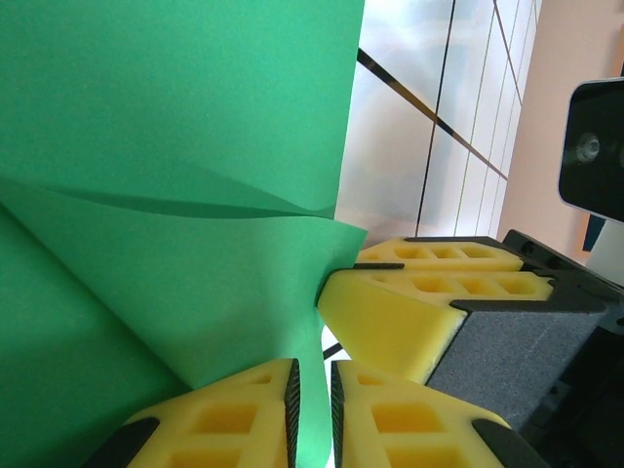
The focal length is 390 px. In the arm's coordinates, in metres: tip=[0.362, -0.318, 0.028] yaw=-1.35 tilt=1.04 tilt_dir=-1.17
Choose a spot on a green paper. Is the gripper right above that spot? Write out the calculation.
Green paper: pixel (175, 146)
Going straight down, the gripper lands at: (276, 361)
Offset right in the image ≈ -0.022 m
Offset up in the image ≈ 0.055 m
Image right, in the arm's axes = (cos(yaw), sin(yaw)) = (cos(-1.35), sin(-1.35)) = (0.219, -0.976)
Image up, in the arm's axes = (-sin(yaw), cos(yaw)) = (0.976, 0.219)
Move = offset right × image right + offset up × image up = -0.022 × (0.219, -0.976) + 0.055 × (0.976, 0.219) = (0.049, 0.034) m
New position = tip + move = (0.362, -0.318) + (0.049, 0.034) = (0.411, -0.284) m
Distance to move = √(0.049² + 0.034²) = 0.060 m
Lined up (within 0.02 m)? 0.060 ≥ 0.02, so no
